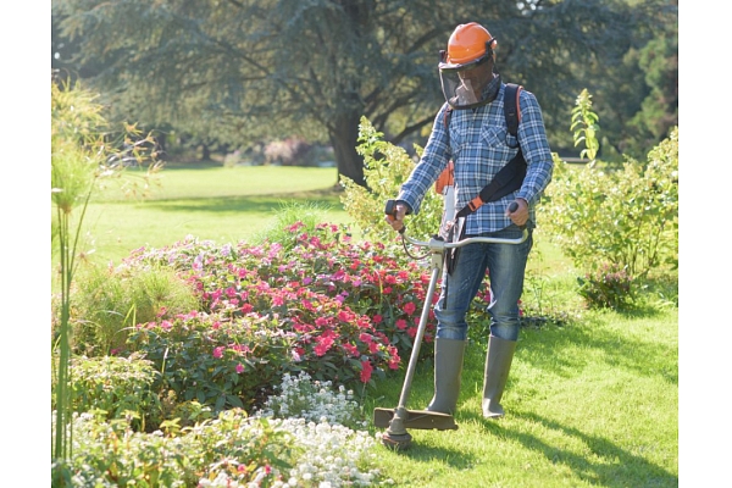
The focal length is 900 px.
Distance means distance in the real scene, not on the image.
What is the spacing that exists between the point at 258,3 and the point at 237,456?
17.8 meters

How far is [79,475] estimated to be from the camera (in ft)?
9.05

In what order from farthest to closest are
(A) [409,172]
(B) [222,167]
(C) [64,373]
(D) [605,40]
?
(B) [222,167] > (D) [605,40] > (A) [409,172] > (C) [64,373]

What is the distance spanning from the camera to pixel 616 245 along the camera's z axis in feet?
24.7

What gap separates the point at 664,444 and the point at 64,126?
2849mm

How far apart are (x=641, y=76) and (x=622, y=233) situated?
76.4 ft

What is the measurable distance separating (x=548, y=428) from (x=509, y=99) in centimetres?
152

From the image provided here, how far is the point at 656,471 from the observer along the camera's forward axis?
3662mm

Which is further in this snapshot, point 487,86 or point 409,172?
point 409,172

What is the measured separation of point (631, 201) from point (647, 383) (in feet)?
9.72

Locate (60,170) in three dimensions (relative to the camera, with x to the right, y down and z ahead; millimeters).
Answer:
(-901, -218, 2648)

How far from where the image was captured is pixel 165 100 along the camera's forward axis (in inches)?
794

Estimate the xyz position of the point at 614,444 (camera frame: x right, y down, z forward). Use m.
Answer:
(1.10, 0.89, 3.96)

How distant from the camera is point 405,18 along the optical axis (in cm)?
2034

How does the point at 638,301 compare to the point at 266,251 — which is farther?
the point at 638,301

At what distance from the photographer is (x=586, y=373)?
16.9ft

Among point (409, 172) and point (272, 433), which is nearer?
point (272, 433)

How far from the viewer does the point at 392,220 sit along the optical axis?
387 cm

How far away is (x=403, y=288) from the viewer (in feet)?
17.8

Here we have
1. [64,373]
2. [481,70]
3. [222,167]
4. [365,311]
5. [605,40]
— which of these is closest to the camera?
[64,373]

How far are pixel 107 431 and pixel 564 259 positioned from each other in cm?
782

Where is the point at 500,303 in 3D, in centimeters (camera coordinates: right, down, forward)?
(61, 27, 409)

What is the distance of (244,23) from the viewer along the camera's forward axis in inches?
787
